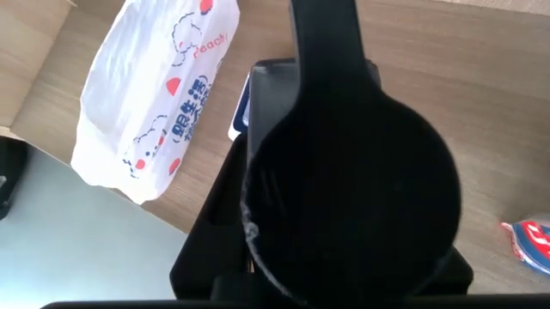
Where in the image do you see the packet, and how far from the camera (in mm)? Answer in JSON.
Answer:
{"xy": [528, 244], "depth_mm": 312}

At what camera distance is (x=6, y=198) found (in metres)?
1.49

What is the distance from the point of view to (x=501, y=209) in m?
0.34

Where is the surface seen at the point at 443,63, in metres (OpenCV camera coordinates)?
(0.241, -0.127, 0.397)

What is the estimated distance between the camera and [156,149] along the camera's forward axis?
0.41m

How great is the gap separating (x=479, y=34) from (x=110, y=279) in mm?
1532

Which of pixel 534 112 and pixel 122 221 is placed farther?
pixel 122 221

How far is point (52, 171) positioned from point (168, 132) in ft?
4.94

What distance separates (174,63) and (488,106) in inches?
16.74

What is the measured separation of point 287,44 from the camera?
1.557 ft

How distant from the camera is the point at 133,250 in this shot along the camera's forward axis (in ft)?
4.13

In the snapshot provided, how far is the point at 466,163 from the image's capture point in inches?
14.12

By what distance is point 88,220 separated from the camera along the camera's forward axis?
1361 mm

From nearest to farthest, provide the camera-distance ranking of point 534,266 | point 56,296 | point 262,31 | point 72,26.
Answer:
point 534,266
point 262,31
point 72,26
point 56,296

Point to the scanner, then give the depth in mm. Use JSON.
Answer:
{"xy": [241, 110], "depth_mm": 397}

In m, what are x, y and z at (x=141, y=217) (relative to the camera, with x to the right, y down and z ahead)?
(-0.614, 0.301, 1.287)

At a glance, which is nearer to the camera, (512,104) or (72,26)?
(512,104)

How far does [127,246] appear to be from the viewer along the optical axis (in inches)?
50.02

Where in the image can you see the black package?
(351, 188)

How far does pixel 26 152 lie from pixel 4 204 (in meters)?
0.30
